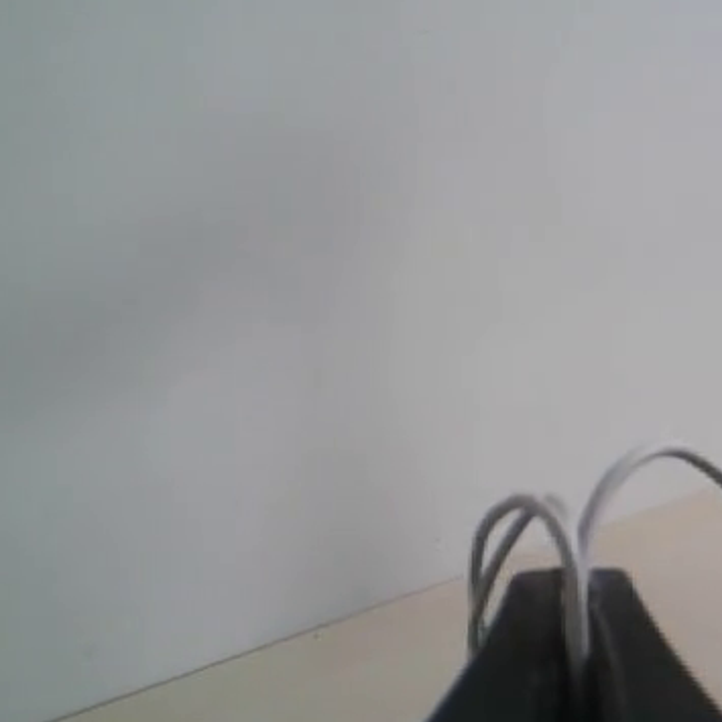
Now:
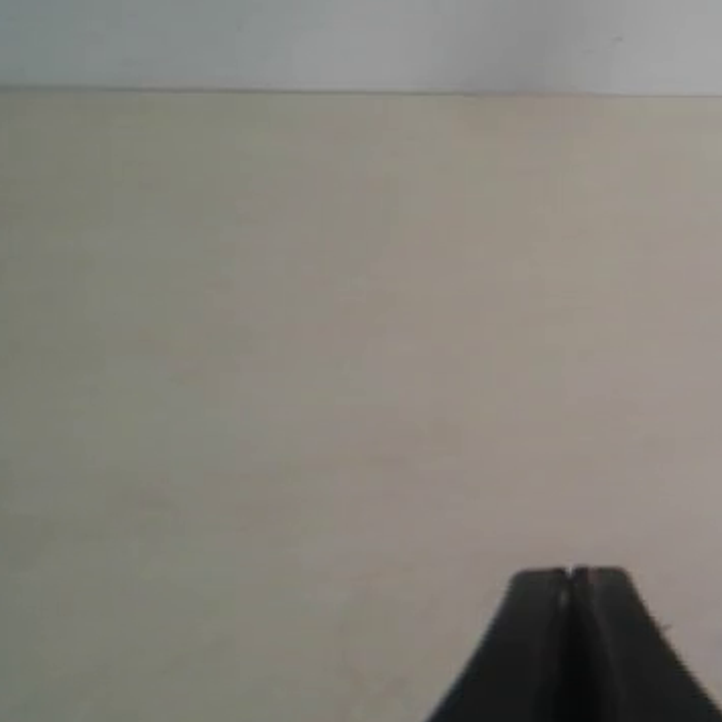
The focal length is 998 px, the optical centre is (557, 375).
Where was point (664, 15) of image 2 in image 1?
[464, 517]
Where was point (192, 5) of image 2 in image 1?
[38, 661]
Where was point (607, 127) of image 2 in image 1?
[439, 624]
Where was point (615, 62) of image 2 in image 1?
[434, 564]
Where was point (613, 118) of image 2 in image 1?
[444, 613]
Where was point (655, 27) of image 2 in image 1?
[460, 528]
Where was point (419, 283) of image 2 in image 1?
out of view
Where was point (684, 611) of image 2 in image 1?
out of view
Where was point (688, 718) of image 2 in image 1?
on the gripper
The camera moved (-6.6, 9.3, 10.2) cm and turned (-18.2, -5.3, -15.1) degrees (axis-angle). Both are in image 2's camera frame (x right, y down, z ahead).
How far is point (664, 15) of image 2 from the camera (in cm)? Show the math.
Match in image 1: (464, 517)
Lens distortion: small
With the camera's turn undone = (464, 517) rotated by (18.2, 5.3, 15.1) degrees = (564, 184)
Shift in y = 184 − 15 = 169 px
Pixels from centre = 184 − 375 = -191 px
Depth = (focal length × move down − pixels from centre × move ahead) / shift = (998 × 9.3 − (-191) × 10.2) / 169 = (9281.4 − (-1948.2)) / 169 = 11229.6 / 169 = 66.4 cm
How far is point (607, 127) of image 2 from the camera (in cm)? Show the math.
Match in image 1: (439, 624)
Lens distortion: small
With the camera's turn undone = (439, 624) rotated by (18.2, 5.3, 15.1) degrees = (516, 279)
Shift in y = 279 − 127 = 152 px
Pixels from centre = 279 − 375 = -96 px
Depth = (focal length × move down − pixels from centre × move ahead) / shift = (998 × 9.3 − (-96) × 10.2) / 152 = (9281.4 − (-979.2)) / 152 = 10260.6 / 152 = 67.5 cm
